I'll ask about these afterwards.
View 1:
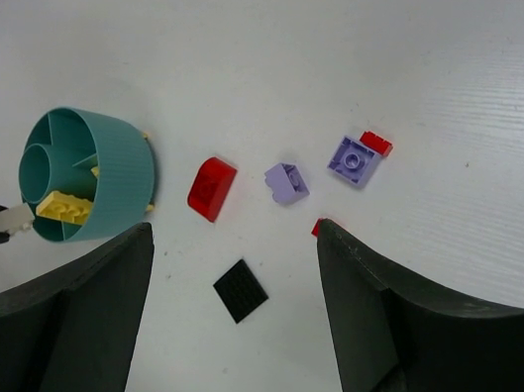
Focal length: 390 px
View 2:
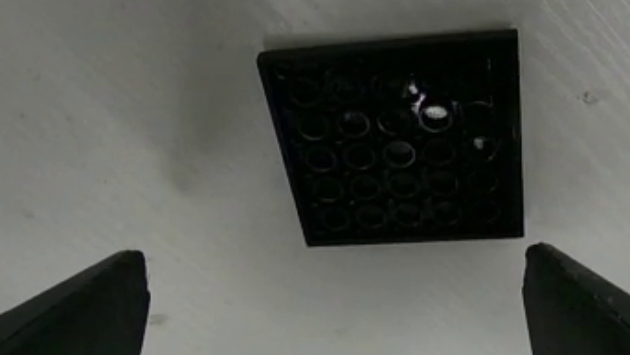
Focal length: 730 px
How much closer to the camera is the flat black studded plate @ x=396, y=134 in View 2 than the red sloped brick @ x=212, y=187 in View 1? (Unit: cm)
25.6 centimeters
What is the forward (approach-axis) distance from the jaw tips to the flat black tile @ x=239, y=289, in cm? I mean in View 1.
8.9 centimeters
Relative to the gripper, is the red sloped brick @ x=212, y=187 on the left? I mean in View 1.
yes
